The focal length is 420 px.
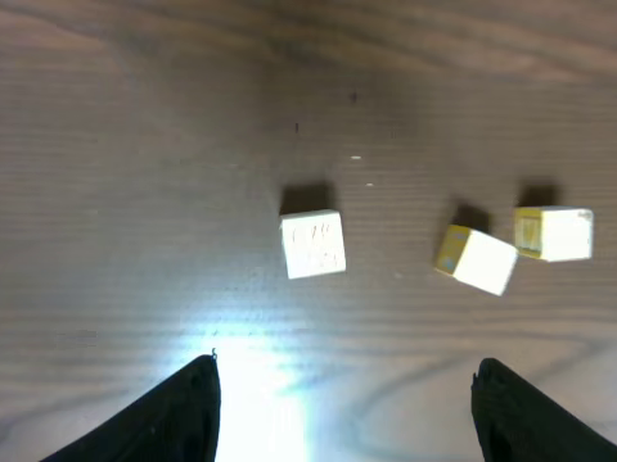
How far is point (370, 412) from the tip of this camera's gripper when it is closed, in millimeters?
185

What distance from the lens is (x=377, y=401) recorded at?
0.259 metres

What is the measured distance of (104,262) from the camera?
0.232m

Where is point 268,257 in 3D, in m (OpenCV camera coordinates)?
(-0.022, 0.015, 0.242)

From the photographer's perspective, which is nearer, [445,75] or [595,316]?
[445,75]

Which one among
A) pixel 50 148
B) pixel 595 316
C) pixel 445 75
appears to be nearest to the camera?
pixel 50 148

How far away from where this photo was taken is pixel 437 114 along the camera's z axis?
24.6 cm

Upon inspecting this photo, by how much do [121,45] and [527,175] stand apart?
246 mm

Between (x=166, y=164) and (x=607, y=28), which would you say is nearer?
(x=166, y=164)

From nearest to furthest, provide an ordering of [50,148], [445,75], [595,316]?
1. [50,148]
2. [445,75]
3. [595,316]

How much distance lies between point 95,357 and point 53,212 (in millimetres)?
80

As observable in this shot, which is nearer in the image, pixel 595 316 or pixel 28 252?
pixel 28 252

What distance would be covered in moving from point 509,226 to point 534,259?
0.030 m

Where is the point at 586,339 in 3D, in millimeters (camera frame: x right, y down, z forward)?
(195, 76, 274)

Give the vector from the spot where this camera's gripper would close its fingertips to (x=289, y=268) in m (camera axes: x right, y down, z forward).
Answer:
(-0.017, -0.015, 0.119)

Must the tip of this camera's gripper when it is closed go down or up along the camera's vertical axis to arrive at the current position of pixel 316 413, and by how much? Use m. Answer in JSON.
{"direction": "down", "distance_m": 0.078}

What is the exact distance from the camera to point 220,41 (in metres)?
0.228

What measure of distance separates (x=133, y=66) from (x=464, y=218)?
0.206 m

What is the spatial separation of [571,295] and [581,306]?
12 mm

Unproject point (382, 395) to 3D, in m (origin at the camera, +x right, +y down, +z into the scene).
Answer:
(0.047, 0.104, 0.259)

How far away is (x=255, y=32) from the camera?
23.0cm

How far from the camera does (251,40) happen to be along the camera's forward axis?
0.753 ft

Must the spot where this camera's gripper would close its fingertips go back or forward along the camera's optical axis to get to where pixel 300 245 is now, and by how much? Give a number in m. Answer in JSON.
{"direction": "forward", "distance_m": 0.119}

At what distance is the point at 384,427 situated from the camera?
10.29 inches

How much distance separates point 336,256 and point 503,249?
9.6 centimetres

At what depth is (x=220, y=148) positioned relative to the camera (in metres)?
0.233

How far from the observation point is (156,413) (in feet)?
0.228
